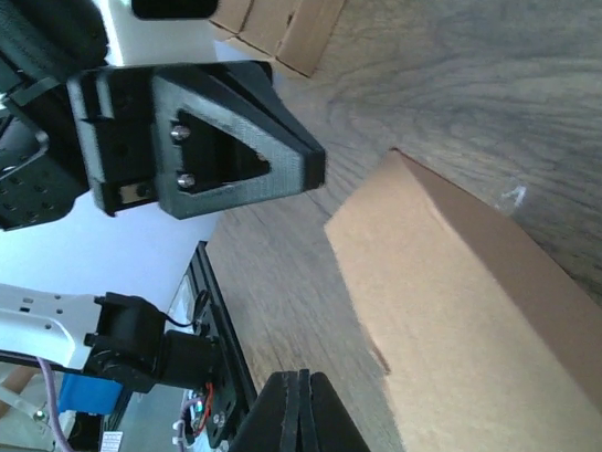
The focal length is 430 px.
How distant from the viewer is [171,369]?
46.7cm

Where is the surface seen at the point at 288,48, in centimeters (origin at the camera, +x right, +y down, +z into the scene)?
(-1.5, -22.1, 54.4)

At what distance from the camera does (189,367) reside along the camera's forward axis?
1.559ft

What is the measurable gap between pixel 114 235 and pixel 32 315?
34.1 centimetres

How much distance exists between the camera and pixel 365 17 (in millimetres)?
484

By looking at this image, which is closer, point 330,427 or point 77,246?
point 330,427

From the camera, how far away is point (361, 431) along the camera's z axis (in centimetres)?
27.7

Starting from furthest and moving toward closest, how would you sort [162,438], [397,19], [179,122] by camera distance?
[162,438] → [397,19] → [179,122]

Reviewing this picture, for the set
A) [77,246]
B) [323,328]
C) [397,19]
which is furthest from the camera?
[77,246]

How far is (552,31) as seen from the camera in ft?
0.839

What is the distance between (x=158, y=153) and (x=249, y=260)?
357mm

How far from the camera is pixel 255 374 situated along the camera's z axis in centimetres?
42.8

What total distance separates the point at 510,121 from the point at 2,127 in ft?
1.039

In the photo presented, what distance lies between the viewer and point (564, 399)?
0.322ft

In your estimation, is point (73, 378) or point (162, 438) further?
point (73, 378)

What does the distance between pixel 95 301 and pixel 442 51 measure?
404 millimetres

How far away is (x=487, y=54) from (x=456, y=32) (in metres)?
0.050

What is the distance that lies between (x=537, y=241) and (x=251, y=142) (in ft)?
0.506

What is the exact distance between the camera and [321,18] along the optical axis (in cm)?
54.5

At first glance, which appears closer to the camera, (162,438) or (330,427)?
(330,427)

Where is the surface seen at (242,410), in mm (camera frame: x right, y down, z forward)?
(-59, 185, 423)

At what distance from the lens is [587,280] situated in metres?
0.192

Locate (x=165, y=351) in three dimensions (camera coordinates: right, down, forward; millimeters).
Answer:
(-150, 140, 468)
